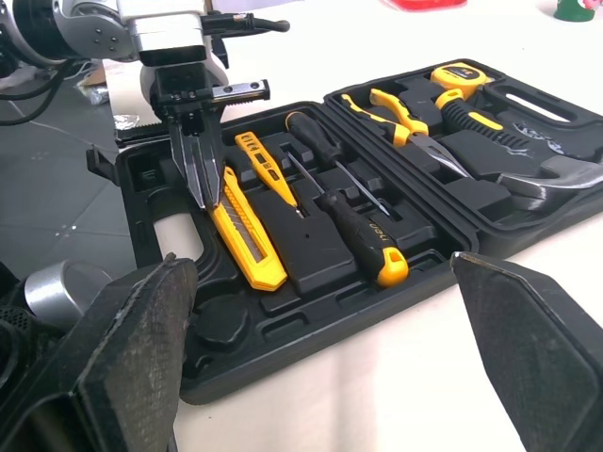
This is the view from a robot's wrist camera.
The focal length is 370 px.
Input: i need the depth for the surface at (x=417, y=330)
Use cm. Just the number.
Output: 20.6
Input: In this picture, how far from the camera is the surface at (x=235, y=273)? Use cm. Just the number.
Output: 22.0
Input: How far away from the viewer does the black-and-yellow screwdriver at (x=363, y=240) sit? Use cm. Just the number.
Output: 22.6
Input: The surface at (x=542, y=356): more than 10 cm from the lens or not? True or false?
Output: false
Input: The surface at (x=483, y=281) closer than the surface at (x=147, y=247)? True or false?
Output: true
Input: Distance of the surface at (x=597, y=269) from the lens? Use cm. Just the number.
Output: 23.0
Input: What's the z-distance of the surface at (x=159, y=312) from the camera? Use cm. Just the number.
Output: 7.2
